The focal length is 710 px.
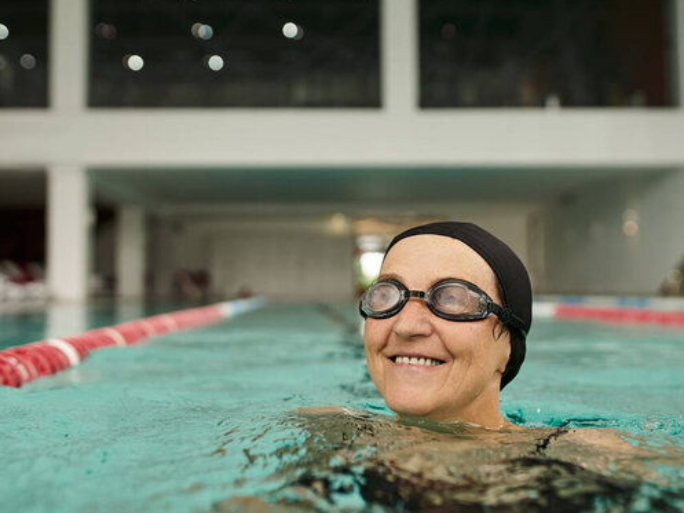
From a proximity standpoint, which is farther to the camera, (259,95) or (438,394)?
(259,95)

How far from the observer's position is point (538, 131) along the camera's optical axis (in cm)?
1403

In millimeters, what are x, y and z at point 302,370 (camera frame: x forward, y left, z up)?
(4126, 235, -670)

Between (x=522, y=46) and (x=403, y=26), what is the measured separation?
305 cm

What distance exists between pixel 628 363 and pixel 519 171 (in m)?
11.4

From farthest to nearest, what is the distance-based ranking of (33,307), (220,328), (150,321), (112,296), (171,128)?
(112,296) > (171,128) > (33,307) > (220,328) > (150,321)

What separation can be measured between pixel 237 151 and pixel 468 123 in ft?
15.1

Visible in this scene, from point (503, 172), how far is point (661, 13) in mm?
4451

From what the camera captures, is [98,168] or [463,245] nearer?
[463,245]

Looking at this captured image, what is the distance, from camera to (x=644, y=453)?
169 centimetres

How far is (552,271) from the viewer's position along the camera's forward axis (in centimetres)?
2350

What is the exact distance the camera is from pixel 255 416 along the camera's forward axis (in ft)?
7.89

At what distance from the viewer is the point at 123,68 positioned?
14581 mm

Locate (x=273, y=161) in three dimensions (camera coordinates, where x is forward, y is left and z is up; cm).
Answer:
(1407, 138, 190)

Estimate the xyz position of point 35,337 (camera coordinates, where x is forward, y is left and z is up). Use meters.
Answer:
(5.74, 2.54, -0.67)

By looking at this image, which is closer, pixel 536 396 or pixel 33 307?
pixel 536 396

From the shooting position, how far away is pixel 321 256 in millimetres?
29067

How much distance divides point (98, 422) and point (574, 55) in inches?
587

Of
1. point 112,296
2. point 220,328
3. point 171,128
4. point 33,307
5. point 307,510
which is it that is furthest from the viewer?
point 112,296

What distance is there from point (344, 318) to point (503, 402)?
6.83 meters

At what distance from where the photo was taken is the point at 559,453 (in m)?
1.64

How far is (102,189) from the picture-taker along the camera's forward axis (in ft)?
55.9

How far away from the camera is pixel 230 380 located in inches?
142
